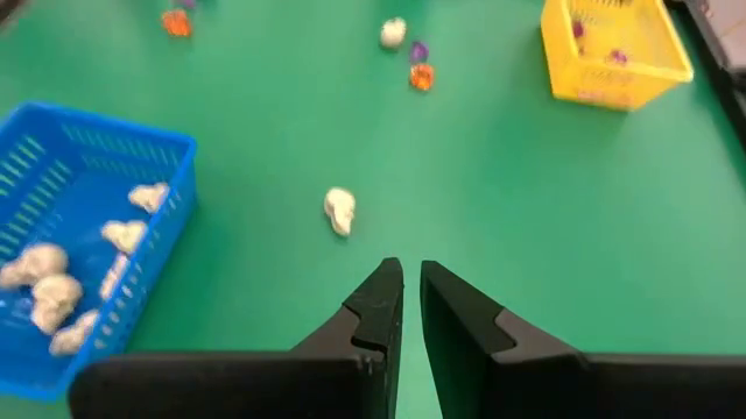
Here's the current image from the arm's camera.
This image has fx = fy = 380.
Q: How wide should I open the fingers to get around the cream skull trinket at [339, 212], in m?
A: 0.022
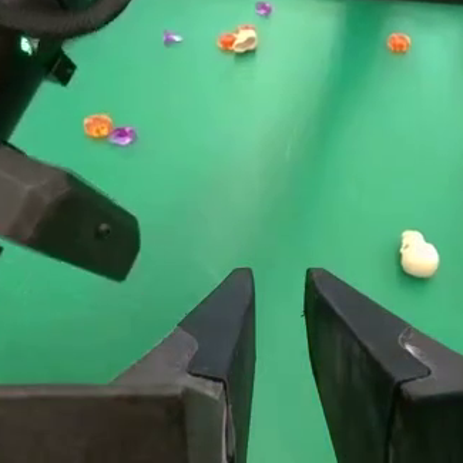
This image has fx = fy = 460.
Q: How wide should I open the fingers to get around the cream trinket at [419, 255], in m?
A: 0.023
